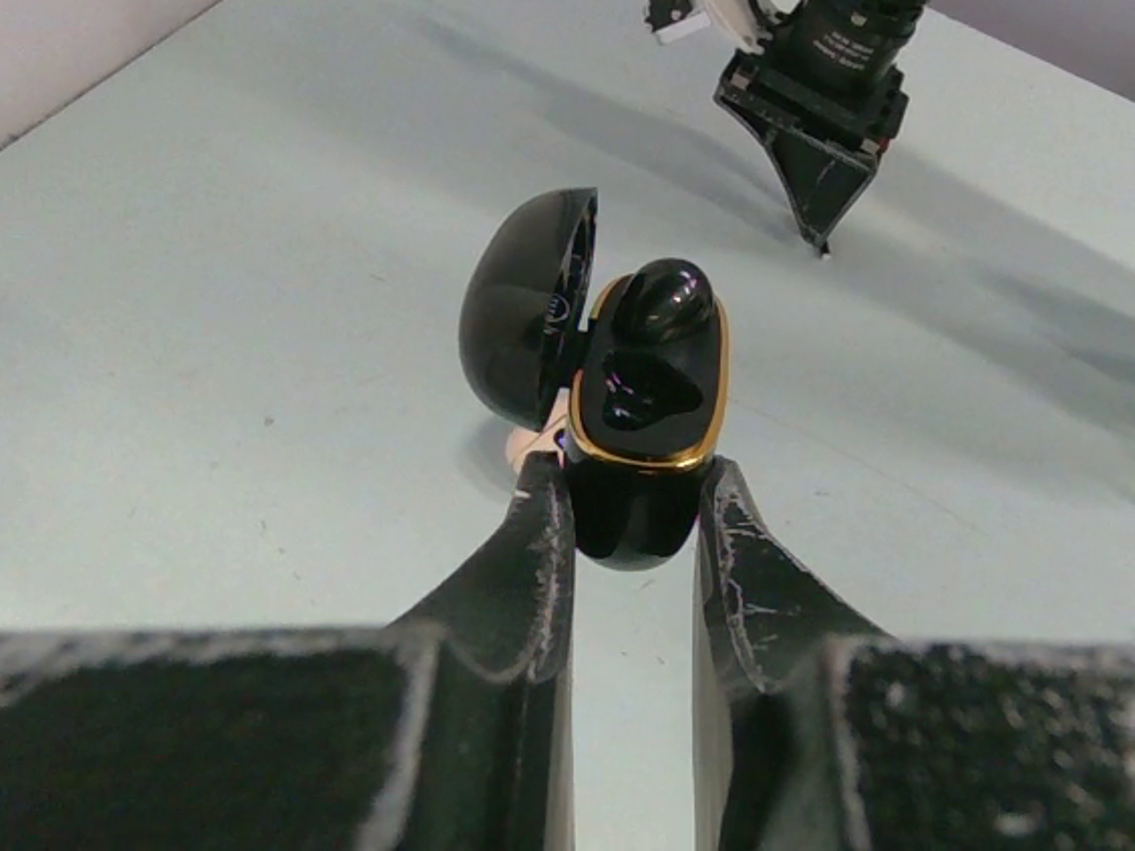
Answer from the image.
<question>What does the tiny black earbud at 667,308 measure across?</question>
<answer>approximately 1.4 centimetres</answer>
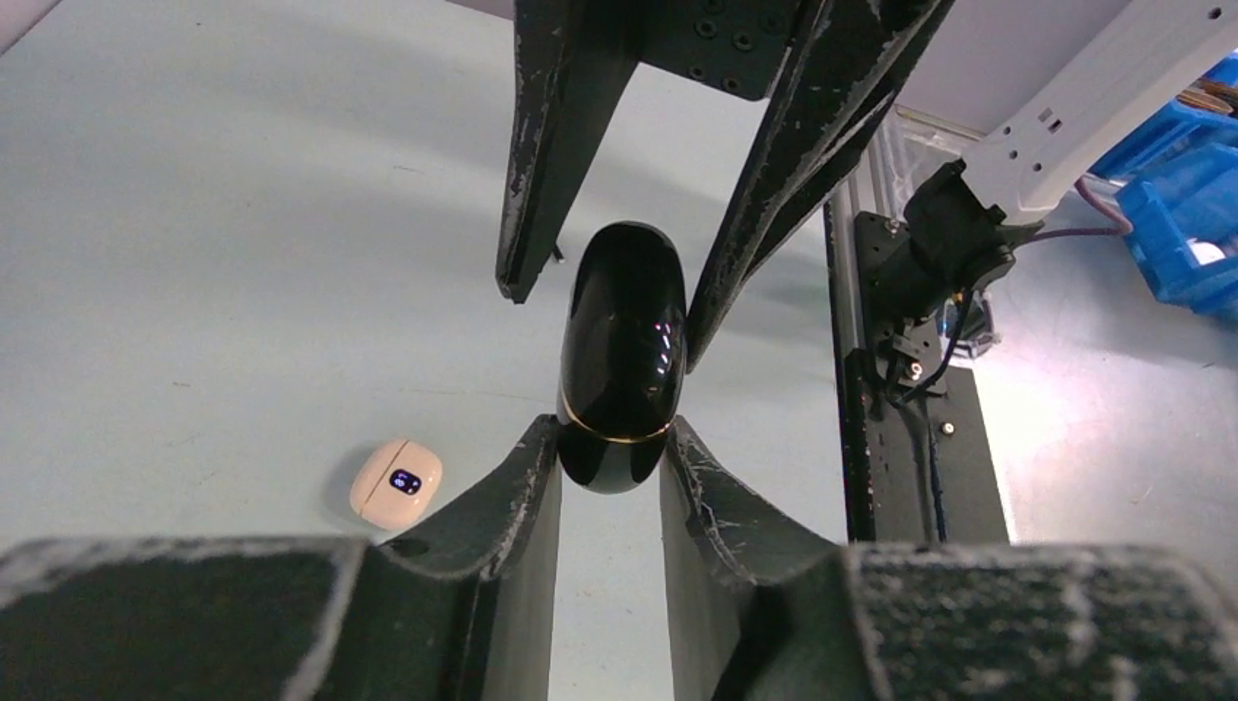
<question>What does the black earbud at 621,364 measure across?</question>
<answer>approximately 2.6 centimetres</answer>
